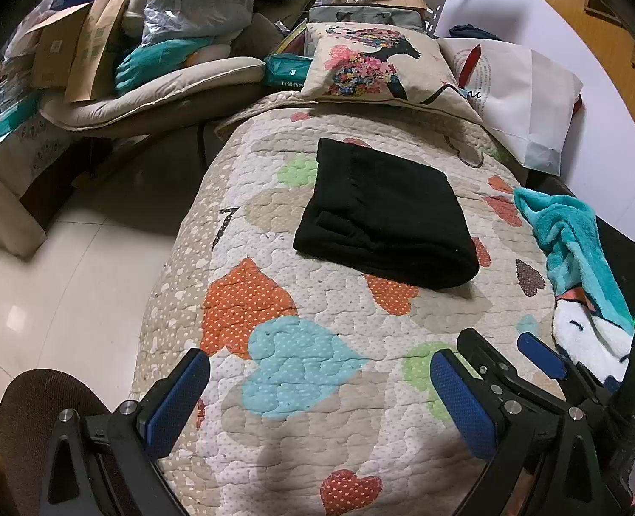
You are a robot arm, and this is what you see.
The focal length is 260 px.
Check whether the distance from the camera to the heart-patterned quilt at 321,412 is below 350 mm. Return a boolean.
True

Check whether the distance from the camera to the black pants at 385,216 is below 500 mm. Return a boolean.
True

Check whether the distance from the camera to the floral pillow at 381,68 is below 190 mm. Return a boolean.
False

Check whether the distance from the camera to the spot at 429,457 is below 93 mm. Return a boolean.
False

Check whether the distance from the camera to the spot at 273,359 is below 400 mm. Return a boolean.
True

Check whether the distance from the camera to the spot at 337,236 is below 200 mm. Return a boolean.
False

